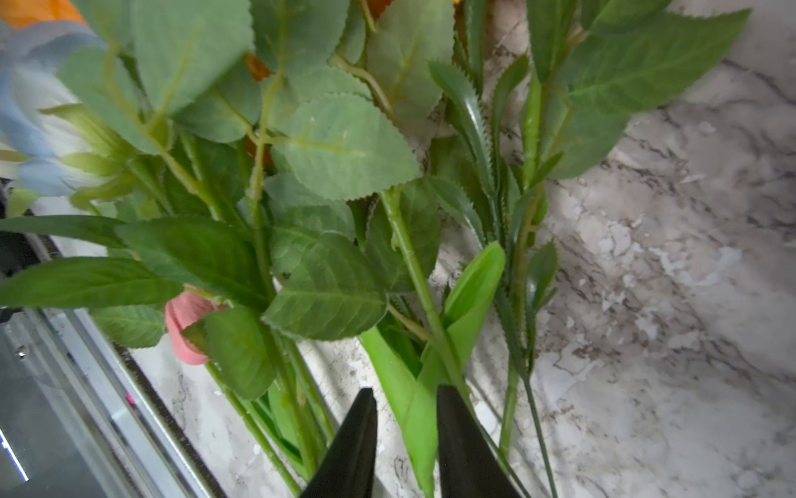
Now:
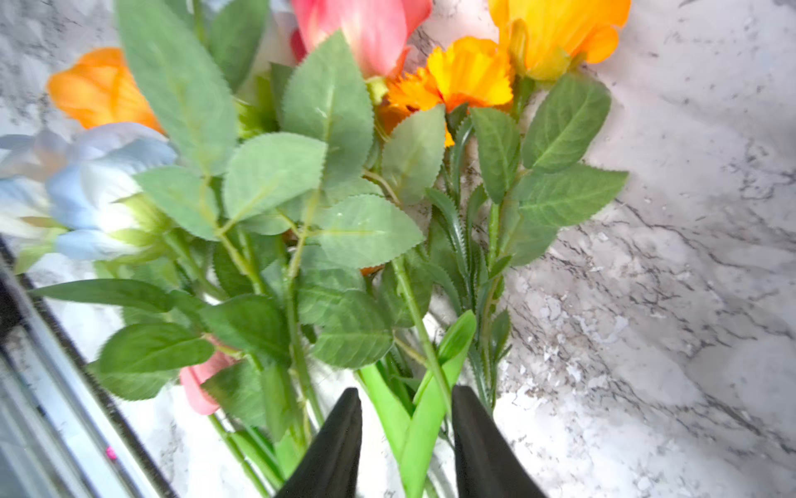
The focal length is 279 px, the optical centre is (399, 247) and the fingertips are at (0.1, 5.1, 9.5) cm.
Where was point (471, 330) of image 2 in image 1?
[497, 269]
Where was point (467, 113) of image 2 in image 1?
out of view
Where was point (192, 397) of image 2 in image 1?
[177, 344]
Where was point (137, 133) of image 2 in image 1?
[68, 30]
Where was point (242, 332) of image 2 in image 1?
[186, 262]
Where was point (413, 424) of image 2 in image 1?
[418, 388]
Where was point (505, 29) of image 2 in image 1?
out of view
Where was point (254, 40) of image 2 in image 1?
out of view
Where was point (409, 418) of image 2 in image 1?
[413, 379]
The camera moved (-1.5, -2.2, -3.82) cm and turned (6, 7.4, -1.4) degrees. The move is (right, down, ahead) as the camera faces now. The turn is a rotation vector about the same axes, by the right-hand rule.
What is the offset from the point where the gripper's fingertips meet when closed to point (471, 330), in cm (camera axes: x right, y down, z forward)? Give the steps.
In image 1: (497, 269)
Lens distortion: small, but non-square pixels can throw off triangulation
Depth ≈ 14.4 cm
Right of the camera ≈ 3.7 cm
Down from the camera ≈ 4.0 cm
From the fingertips = (right, down, depth) − fingertips = (3.7, 4.0, 14.4) − (0.1, 5.1, 9.5) = (3.6, -1.1, 4.9) cm
Would closing now pinch that exact spot? no
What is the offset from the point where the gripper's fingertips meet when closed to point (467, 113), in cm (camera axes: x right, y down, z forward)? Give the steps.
In image 1: out of view, so can't triangulate
Depth ≈ 14.6 cm
Right of the camera ≈ 3.6 cm
Down from the camera ≈ -6.5 cm
From the fingertips = (right, down, depth) − fingertips = (3.6, -6.5, 14.6) − (0.1, 5.1, 9.5) = (3.5, -11.6, 5.1) cm
Would closing now pinch that exact spot? no
